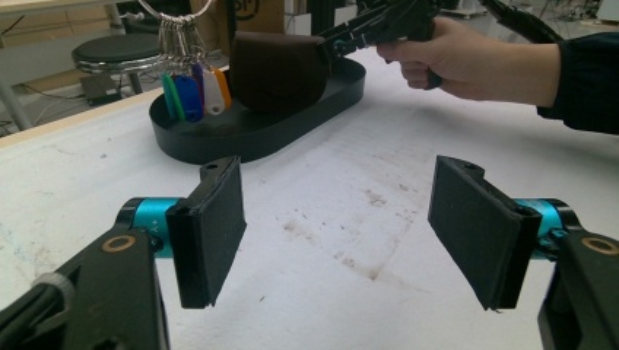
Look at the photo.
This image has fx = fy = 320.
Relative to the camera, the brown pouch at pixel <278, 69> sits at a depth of 33.3 cm.
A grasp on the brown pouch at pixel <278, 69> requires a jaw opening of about 10.5 cm.
